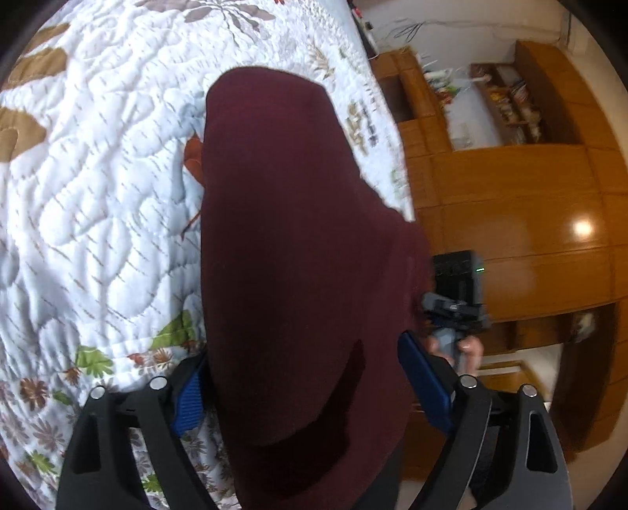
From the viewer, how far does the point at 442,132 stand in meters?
1.33

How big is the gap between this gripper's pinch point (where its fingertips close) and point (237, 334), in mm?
54

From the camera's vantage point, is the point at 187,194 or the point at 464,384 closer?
the point at 464,384

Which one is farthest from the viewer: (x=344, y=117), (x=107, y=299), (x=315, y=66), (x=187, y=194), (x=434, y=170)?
(x=434, y=170)

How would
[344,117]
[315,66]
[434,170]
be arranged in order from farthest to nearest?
[434,170] > [344,117] > [315,66]

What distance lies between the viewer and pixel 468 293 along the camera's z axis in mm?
274

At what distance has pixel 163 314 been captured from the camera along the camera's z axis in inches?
3.19

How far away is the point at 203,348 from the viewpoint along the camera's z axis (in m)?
0.10

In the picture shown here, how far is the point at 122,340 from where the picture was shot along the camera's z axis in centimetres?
6.4

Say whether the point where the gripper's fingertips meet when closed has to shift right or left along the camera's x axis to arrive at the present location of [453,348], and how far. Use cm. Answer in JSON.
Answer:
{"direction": "right", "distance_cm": 20.2}

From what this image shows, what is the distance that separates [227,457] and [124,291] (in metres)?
0.10

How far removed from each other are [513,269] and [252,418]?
1.66 m

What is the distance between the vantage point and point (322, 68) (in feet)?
0.75

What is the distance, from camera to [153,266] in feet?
0.26

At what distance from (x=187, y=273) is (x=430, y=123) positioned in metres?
1.88

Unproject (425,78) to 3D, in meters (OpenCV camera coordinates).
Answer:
(0.907, -1.522, 1.334)

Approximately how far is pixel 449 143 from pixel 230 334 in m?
1.79

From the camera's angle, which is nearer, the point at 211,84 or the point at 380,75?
the point at 211,84

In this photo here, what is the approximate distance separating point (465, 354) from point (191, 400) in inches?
14.04

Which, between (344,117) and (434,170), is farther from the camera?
(434,170)

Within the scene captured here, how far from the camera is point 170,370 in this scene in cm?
8.0

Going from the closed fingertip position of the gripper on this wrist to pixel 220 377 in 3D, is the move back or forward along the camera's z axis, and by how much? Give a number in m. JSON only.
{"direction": "back", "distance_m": 0.047}

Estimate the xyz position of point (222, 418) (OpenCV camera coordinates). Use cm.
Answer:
(-4.0, 6.7, 8.6)

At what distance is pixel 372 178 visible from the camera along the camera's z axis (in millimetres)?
324

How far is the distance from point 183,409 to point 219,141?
4.00 inches

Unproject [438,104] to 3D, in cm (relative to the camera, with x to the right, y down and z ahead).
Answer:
(94.6, -122.8, 132.5)

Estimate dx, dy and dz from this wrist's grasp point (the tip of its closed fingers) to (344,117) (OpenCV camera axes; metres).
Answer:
(0.041, -0.226, 0.133)
